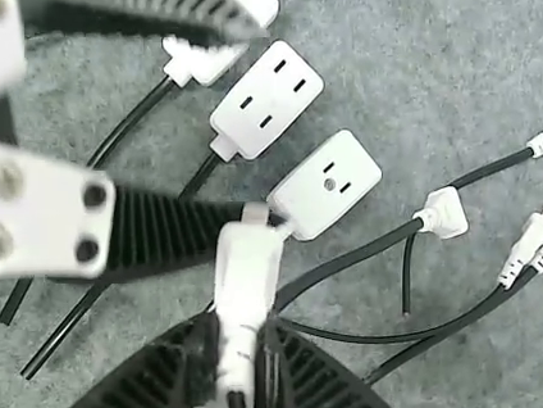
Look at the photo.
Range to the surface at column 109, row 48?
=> ~26.9 cm.
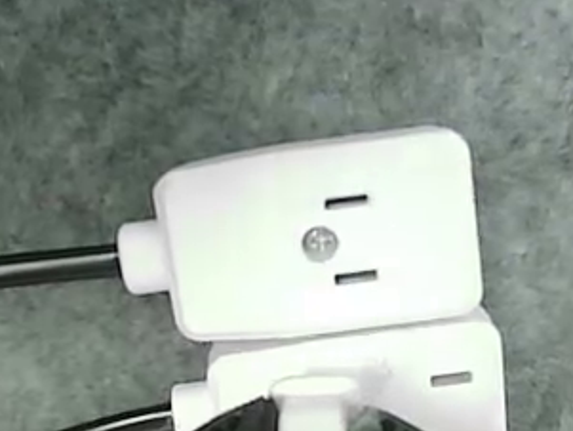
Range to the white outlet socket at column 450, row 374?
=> ~16.0 cm.
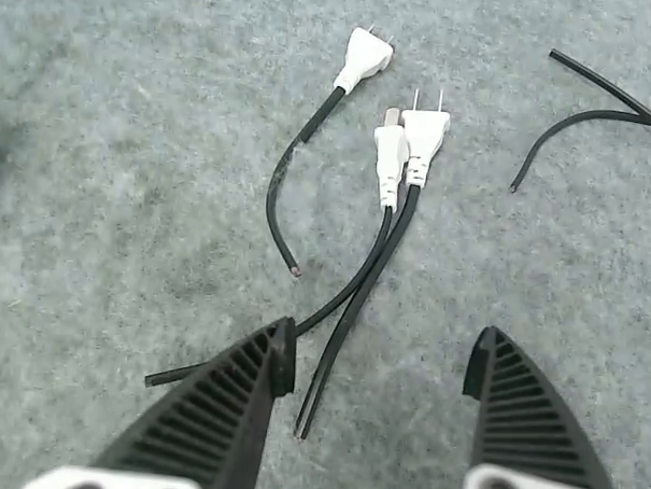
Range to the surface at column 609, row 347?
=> ~22.8 cm.
